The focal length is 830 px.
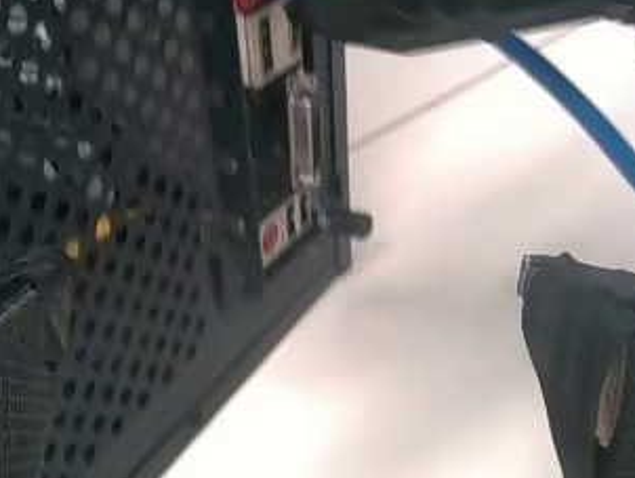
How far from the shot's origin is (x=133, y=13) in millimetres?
180

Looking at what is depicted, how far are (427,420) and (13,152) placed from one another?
0.479ft

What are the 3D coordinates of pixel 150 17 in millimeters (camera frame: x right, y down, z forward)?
(-38, -50, 185)

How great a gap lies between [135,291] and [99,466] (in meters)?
0.046

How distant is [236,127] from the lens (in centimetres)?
22.4

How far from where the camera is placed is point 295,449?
24.1cm

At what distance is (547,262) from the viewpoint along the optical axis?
0.105m

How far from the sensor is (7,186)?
159 mm

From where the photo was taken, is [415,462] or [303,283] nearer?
[415,462]

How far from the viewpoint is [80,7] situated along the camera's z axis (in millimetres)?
165

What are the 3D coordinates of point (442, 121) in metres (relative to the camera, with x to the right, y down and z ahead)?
(0.057, -0.055, 0.391)

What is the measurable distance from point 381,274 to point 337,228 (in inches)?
1.12

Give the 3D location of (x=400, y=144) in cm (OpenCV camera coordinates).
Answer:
(3.6, -4.3, 37.6)

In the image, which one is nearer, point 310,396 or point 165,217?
point 165,217

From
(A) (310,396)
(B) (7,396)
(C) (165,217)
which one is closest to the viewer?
(B) (7,396)

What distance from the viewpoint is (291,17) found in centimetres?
23.7

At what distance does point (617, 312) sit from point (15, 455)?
0.197 ft

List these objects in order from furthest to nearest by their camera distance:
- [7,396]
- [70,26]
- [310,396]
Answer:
[310,396], [70,26], [7,396]

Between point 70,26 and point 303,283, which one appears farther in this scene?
point 303,283

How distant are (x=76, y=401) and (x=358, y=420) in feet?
0.295

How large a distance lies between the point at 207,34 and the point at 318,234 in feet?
0.320

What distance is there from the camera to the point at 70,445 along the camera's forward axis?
196 mm

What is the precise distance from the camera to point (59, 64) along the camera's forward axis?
164 millimetres
